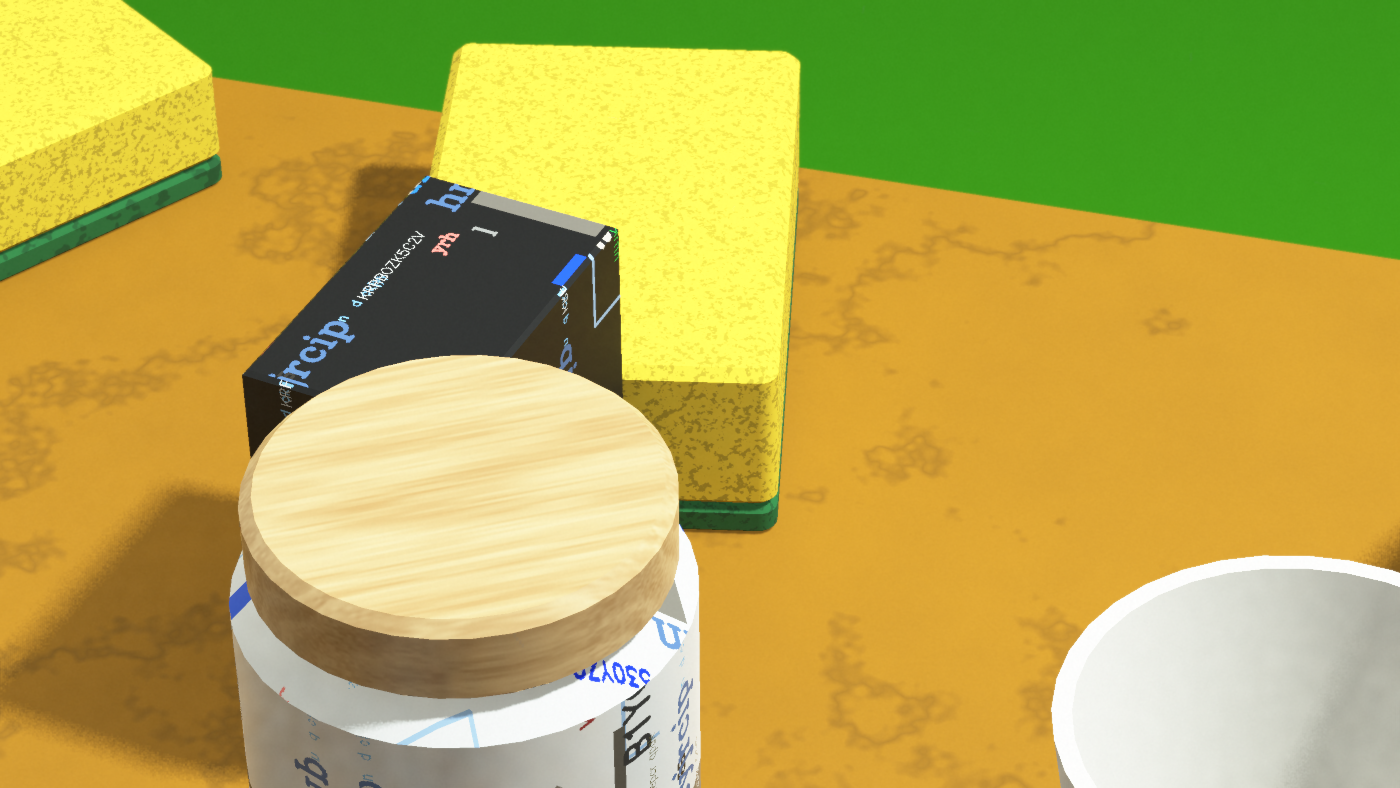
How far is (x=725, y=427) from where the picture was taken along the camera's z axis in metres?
0.70

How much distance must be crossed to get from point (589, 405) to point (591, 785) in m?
0.06

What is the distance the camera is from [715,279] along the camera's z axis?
0.72 metres

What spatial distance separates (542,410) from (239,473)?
0.577 ft

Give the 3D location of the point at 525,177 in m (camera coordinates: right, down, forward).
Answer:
(-0.034, -0.042, 0.742)

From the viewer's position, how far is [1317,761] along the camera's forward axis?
23.99 inches

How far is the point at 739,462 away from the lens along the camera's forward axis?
706 millimetres

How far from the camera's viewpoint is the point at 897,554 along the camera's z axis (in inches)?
28.03

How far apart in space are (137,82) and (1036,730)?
239 mm

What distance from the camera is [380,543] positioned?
0.55m

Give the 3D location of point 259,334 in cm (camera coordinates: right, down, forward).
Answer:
(-8.8, -1.2, 76.6)

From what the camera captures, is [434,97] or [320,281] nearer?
[320,281]

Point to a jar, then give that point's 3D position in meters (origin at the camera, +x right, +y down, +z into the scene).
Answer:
[466,588], at (-0.033, 0.027, 0.537)

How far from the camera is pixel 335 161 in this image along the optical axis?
0.81 meters

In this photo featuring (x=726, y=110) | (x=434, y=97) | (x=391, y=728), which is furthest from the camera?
(x=434, y=97)

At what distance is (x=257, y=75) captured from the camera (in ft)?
7.37

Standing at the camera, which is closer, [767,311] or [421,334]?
[421,334]

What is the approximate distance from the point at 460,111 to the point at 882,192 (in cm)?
9.6
